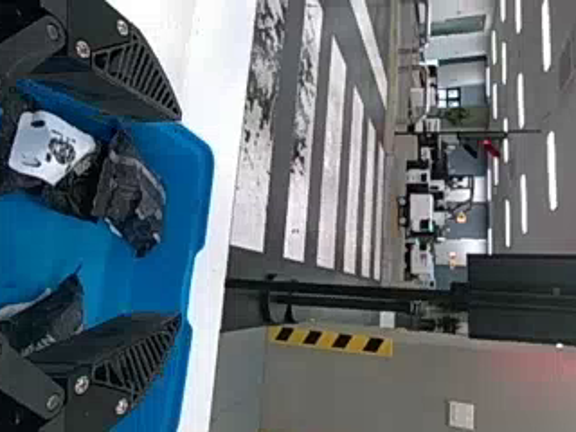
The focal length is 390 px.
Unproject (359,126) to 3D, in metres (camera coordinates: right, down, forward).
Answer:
(0.886, -1.106, 4.784)

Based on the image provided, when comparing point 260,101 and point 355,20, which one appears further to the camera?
point 355,20

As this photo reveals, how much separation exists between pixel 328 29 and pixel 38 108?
12.116ft

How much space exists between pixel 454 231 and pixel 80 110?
865.4cm

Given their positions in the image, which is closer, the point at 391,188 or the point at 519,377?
the point at 519,377

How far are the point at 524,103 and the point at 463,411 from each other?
6.922 m

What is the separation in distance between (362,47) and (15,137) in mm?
5270

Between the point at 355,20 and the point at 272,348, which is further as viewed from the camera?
the point at 355,20

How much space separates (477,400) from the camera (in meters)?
1.989

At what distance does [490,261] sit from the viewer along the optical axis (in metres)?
1.524

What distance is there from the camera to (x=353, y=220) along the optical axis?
458.8 centimetres

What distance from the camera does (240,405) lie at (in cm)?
220.0

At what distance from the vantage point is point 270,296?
2524 mm

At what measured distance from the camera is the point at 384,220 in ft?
21.871

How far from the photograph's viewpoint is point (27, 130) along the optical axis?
0.301 metres

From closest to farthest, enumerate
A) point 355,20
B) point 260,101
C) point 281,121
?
point 260,101 < point 281,121 < point 355,20

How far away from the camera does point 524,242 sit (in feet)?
24.060

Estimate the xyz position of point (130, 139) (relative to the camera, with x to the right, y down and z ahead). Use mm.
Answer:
(-148, -72, 380)

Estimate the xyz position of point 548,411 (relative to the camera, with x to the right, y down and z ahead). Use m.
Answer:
(1.308, 0.984, 1.860)

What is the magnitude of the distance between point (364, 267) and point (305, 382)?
304.6cm

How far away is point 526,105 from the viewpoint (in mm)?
7021

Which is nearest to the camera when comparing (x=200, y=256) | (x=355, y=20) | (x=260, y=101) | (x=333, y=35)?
(x=200, y=256)

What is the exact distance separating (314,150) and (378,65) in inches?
144.33
